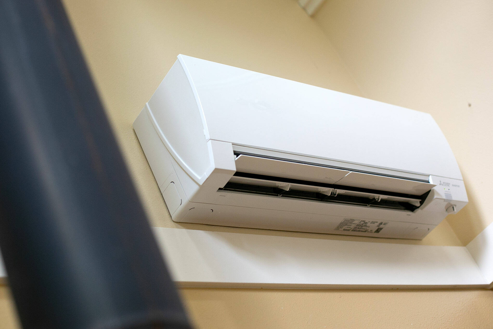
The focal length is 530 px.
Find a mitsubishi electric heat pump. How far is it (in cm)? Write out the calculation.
Position in the image: (294, 156)
Endpoints: (133, 124), (464, 190)
Apparent size = sqrt((464 - 133)^2 + (190 - 124)^2) = 338 px
True size ≈ 74.8 cm
Depth = focal length * true size / apparent size = 530 * 74.8 / 338 = 117.3 cm
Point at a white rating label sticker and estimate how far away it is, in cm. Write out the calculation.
Position in the image: (361, 225)
Endpoints: (337, 225), (386, 224)
Apparent size = sqrt((386 - 337)^2 + (225 - 224)^2) = 49 px
True size ≈ 12.2 cm
Depth = focal length * true size / apparent size = 530 * 12.2 / 49 = 132.0 cm
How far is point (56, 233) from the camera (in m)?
0.480
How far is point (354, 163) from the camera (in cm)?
118.7
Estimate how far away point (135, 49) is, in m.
1.340
